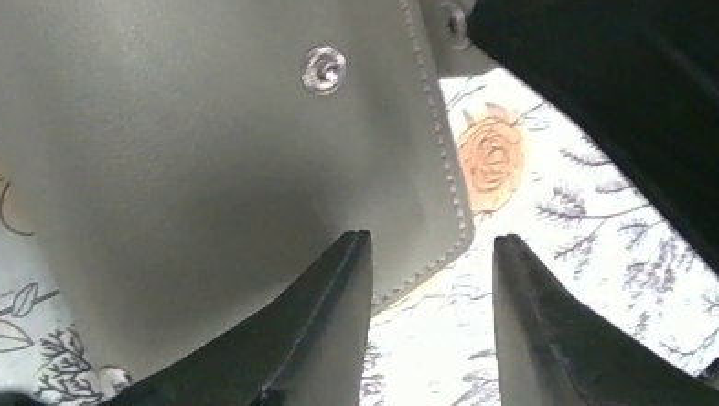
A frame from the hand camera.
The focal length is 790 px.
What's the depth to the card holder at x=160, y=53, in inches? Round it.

I'd say 5 inches.

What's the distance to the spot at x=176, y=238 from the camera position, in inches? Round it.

About 5 inches.

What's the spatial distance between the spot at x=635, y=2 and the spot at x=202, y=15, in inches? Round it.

Around 3 inches, point to point.

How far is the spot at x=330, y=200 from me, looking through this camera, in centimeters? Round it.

Close to 15 centimeters.

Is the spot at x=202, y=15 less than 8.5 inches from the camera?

Yes.

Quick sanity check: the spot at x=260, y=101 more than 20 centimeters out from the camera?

No.

